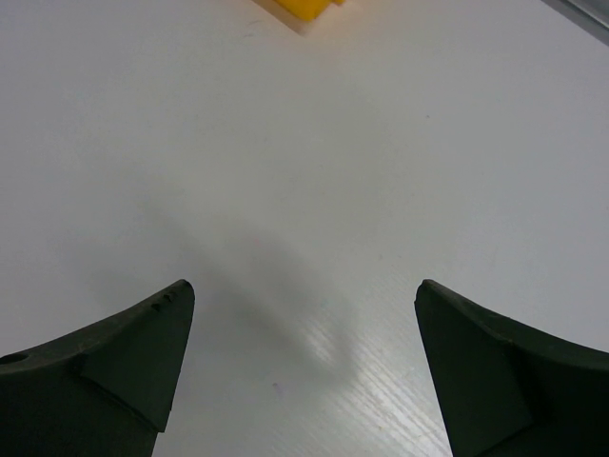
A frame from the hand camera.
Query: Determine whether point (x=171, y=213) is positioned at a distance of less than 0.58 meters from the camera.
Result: Yep.
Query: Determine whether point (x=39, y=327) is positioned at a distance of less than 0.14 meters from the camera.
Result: Nope.
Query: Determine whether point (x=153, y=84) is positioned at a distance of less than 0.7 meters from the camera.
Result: Yep.
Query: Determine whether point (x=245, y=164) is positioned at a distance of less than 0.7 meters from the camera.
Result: Yep.
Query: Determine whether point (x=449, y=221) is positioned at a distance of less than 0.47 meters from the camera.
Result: Yep.
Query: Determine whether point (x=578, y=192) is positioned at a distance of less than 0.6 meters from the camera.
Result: Yep.
